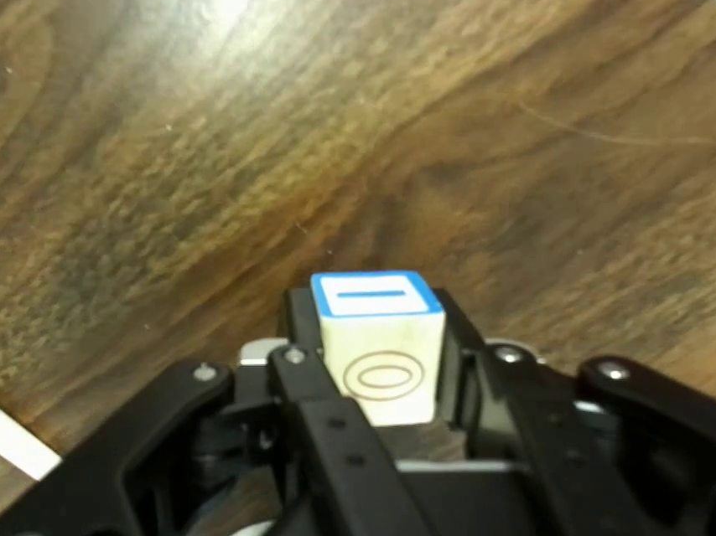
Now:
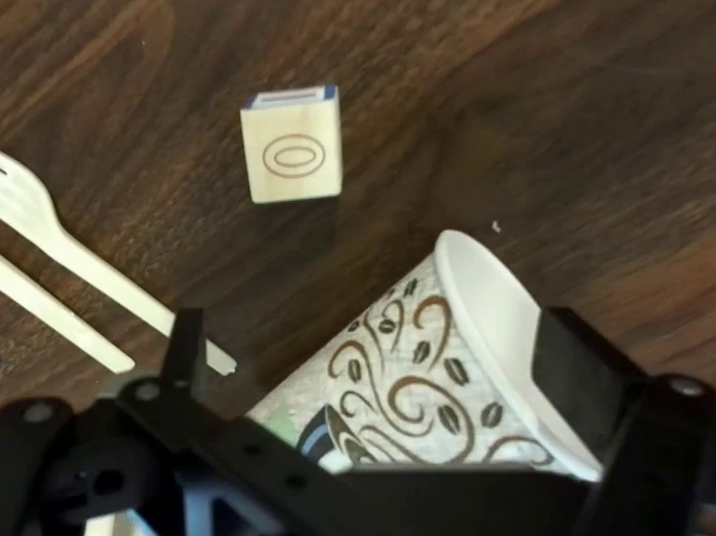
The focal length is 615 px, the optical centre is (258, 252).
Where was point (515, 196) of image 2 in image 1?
[474, 284]
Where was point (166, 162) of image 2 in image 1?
[33, 229]
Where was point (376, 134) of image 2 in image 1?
[306, 202]
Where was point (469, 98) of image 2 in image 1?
[418, 162]
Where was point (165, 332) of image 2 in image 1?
[24, 465]
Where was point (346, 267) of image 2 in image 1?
hidden
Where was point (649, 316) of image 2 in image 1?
hidden
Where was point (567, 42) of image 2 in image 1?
[529, 101]
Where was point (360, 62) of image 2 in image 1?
[287, 111]
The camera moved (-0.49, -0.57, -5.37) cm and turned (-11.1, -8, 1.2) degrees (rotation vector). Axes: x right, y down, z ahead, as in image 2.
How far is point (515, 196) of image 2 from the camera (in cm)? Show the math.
Same point in image 1: (474, 284)
Lens distortion: small
Corrected for the turn = (474, 284) rotated by (11.1, 8, -1.2) degrees = (578, 156)
Disparity in x = 578 - 515 = 63 px
Pixels from centre = 578 - 258 = 320 px
Depth = (focal length * move right - pixels from centre * move ahead) / disparity = (615 * (-0.49) - 320 * (-5.37)) / 63 = (-301.35 - (-1718.4)) / 63 = 1417.05 / 63 = 22.5 cm
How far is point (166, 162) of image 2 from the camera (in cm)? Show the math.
Same point in image 1: (33, 229)
Lens distortion: small
Corrected for the turn = (33, 229) rotated by (11.1, 8, -1.2) degrees = (120, 114)
Disparity in y = 114 - 162 = -48 px
Pixels from centre = 114 - 252 = -138 px
Depth = (focal length * move down - pixels from centre * move ahead) / disparity = (615 * (-0.57) - (-138) * (-5.37)) / (-48) = (-350.55 - 741.06) / (-48) = -1091.61 / (-48) = 22.7 cm
